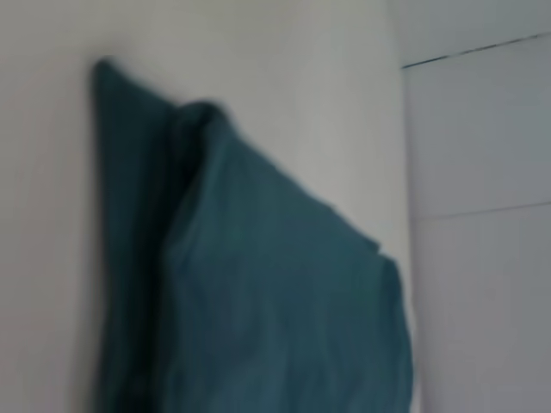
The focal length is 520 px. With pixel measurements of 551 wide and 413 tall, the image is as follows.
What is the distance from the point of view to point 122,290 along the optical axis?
24.2cm

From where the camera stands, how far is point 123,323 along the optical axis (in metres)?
0.24

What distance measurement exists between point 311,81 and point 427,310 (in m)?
0.57

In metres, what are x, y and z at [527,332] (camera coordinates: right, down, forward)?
(0.425, 0.202, 0.875)

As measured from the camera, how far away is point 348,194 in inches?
24.49

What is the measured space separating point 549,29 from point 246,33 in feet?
2.94

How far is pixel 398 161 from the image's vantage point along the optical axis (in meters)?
0.95

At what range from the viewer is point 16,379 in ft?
0.63

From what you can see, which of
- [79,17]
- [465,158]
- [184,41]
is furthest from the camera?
[465,158]

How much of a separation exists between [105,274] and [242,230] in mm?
123

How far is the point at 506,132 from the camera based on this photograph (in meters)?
1.04

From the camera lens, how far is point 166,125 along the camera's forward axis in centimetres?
29.2

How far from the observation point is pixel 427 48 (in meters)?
1.17

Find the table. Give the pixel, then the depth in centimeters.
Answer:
(44, 215), 21.0 centimeters

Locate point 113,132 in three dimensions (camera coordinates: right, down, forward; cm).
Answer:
(-7.5, -3.7, 25.1)

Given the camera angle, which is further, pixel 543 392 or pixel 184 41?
pixel 543 392

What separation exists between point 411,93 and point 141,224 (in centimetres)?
103.4

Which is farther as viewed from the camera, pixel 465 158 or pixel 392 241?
pixel 465 158
